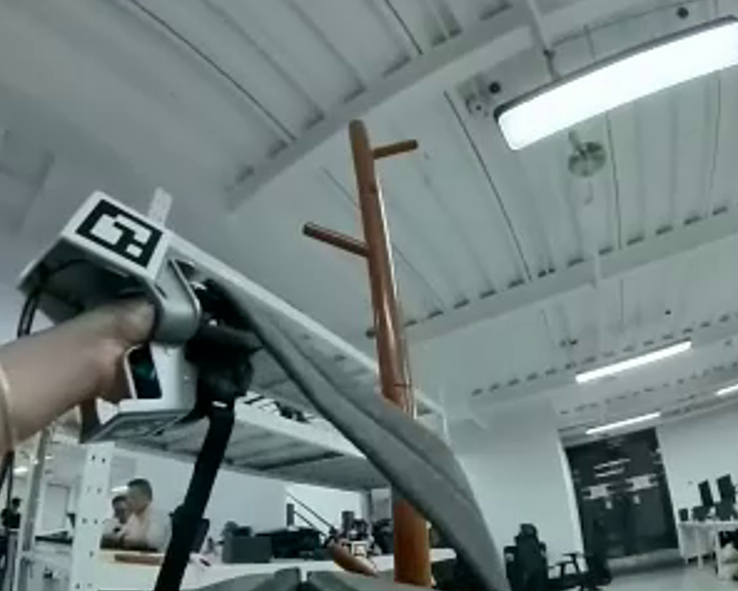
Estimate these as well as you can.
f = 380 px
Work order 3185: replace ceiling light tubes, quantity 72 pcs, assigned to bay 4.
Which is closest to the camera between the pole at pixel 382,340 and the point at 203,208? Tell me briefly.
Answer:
The pole at pixel 382,340.
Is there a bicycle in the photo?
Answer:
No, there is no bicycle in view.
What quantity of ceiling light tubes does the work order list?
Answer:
The work order lists 72 pcs of ceiling light tubes.
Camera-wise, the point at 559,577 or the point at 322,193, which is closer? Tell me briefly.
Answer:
It's the point at 322,193.
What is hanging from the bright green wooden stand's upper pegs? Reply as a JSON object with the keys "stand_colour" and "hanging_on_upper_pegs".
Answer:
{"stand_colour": "brown, not bright green", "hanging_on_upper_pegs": "nothing"}
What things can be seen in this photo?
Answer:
In view are a hand in a white device with a black-and-white square marker, a brown wooden stand with pegs, a grey strip of material, a black strap, white shelving, ceiling lights, people, office chairs, monitors and a dark door.
